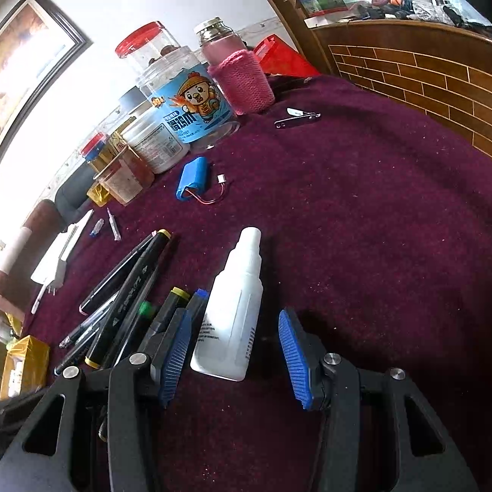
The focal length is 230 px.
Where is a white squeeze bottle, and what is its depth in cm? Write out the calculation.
Pixel: (234, 303)
Edges: (209, 295), (259, 309)
Size in pixels = √((259 − 209)² + (309 − 295)²) = 52 px
Physical size ≈ 2.9 cm
Distance from the camera = focal length × physical size / size in pixels = 230 × 2.9 / 52 = 12.8 cm
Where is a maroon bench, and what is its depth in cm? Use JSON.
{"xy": [382, 227], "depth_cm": 12.6}
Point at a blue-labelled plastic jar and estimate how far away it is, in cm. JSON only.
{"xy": [189, 106], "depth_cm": 27.5}
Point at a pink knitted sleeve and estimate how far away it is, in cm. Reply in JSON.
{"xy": [242, 81], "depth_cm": 28.3}
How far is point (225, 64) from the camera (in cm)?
25.5
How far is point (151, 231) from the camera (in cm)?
27.5
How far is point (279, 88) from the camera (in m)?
0.327
